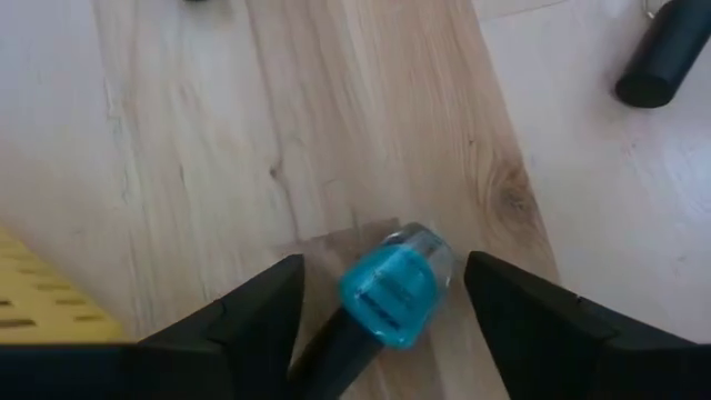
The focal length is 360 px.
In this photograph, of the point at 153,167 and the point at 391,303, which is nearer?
the point at 391,303

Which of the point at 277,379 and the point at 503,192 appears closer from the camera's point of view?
the point at 277,379

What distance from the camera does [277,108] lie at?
0.120 meters

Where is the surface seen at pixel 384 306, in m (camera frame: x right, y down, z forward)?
(0.007, 0.026, 0.092)

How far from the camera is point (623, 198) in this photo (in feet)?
0.369

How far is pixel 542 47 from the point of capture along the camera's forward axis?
0.396ft

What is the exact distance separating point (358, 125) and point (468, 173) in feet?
0.128

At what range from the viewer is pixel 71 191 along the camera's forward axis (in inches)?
4.66

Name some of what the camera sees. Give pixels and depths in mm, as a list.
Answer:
- blue nail polish [389, 293]: 93 mm

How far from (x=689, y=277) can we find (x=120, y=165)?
0.605 feet

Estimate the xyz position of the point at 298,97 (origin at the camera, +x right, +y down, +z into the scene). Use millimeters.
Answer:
(-20, -36, 121)

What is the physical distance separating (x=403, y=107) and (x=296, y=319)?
7.4 centimetres

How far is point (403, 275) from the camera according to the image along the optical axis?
0.094 metres

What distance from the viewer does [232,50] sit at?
0.124 metres

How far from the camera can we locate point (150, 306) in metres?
0.112

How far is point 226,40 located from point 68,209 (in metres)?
0.077

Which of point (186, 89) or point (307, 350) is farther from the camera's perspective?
point (186, 89)

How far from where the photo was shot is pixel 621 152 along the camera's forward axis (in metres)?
0.115
